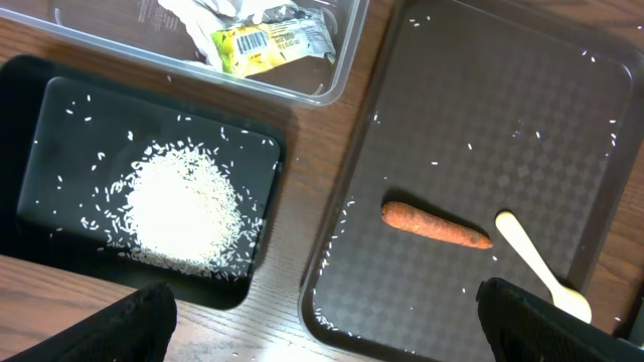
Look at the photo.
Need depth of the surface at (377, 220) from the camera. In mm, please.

Around 357 millimetres.

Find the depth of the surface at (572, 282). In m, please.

Roughly 0.369 metres.

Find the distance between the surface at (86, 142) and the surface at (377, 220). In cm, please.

Around 31.9 centimetres.

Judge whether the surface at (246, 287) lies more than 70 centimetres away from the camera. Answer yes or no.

No

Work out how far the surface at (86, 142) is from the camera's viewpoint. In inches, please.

I'd say 13.3 inches.

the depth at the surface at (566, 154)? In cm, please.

Looks like 36.1 centimetres.

